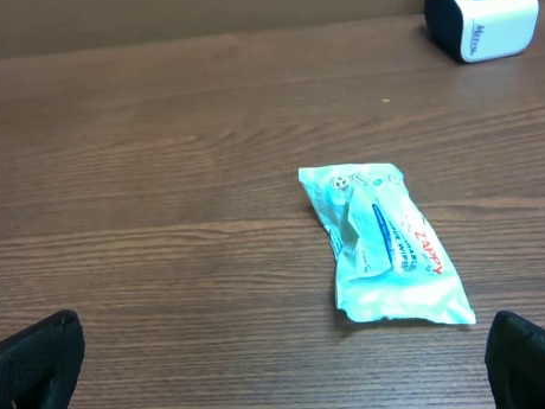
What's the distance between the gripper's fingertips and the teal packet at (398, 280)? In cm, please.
15.9 centimetres
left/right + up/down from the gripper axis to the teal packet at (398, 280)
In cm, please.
right 7.4 centimetres / down 7.7 centimetres
